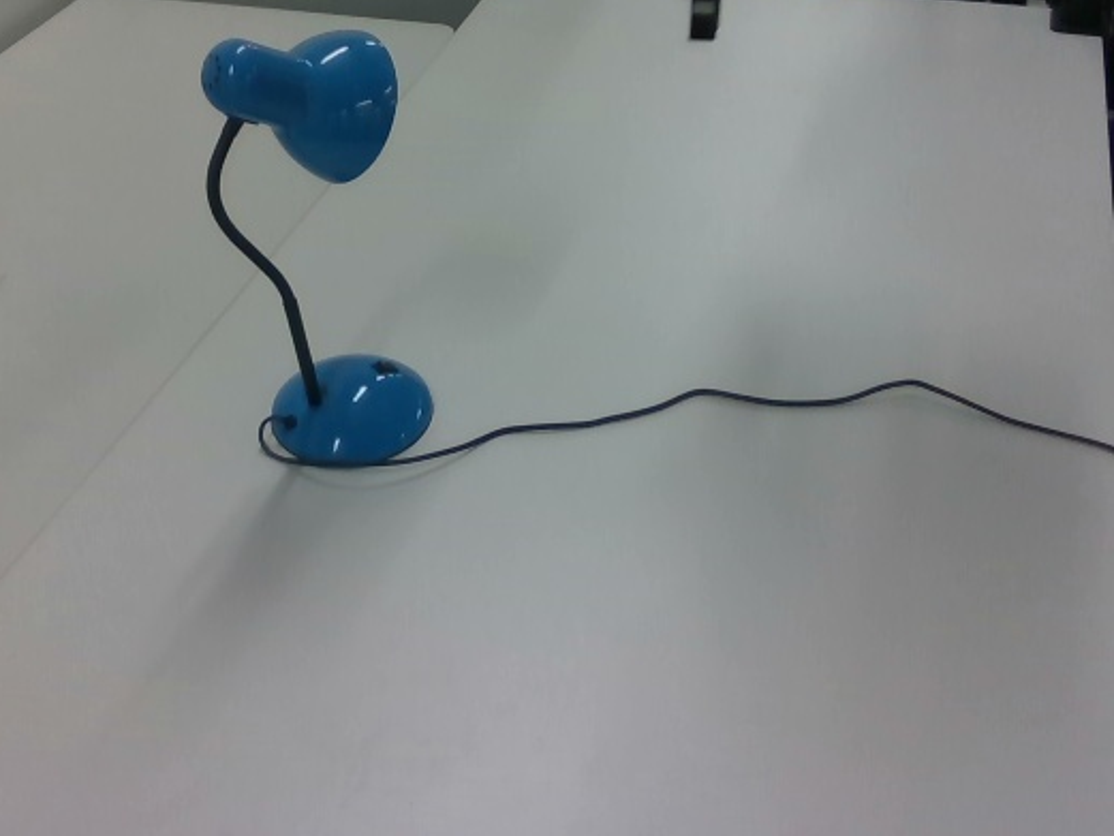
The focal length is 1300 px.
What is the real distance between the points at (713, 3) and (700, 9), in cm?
1.2
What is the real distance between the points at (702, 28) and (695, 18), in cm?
1.0
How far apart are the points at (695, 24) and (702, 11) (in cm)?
1.2
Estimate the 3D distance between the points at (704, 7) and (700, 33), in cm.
2.2
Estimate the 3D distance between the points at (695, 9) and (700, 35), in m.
0.025
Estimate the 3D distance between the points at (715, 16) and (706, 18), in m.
0.009
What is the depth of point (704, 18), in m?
1.053
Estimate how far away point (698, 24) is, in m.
1.057
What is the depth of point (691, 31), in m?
1.069
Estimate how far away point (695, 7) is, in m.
1.050
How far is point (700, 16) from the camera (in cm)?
105.3
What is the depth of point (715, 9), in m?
1.054
